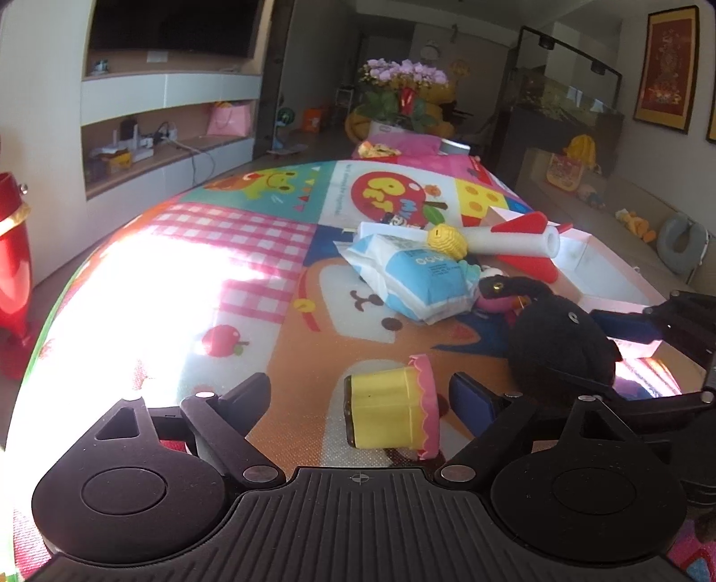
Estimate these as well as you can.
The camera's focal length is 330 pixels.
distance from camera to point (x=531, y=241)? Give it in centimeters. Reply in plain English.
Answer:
The z-distance from the camera to point (x=531, y=241) is 26.1 centimeters.
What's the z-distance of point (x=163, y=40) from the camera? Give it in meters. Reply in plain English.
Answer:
From where the picture was taken, point (x=163, y=40) is about 1.180 meters away.
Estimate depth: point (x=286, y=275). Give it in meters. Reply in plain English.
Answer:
Point (x=286, y=275) appears at a camera distance of 0.294 meters.
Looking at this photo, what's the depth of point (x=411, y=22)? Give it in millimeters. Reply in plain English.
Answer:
Point (x=411, y=22) is at a depth of 4195 millimeters.
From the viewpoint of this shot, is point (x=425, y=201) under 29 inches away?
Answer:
yes
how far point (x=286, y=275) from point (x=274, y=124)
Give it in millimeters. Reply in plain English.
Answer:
Between point (x=286, y=275) and point (x=274, y=124), the distance is 2972 millimeters.
